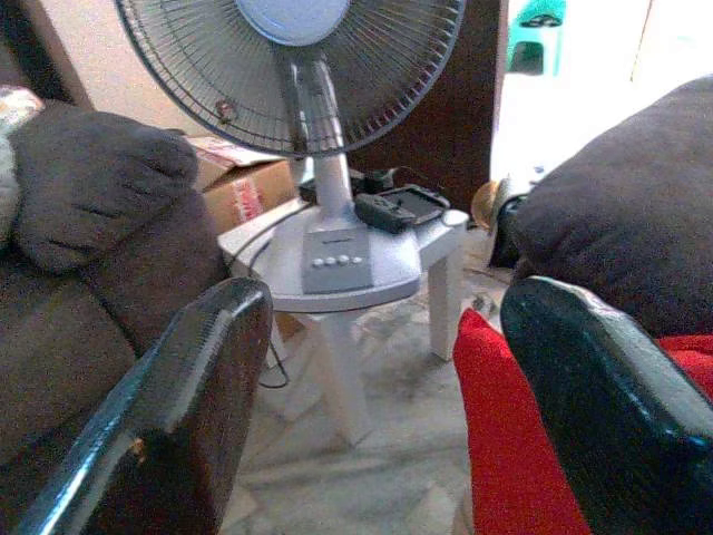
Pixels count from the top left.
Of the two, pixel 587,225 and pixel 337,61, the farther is pixel 337,61.
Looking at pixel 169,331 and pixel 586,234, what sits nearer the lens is pixel 169,331.
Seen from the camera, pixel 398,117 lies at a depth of 524 millimeters.
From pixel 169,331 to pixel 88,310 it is 724 millimeters.
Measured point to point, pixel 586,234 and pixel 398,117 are 250 millimeters apart.
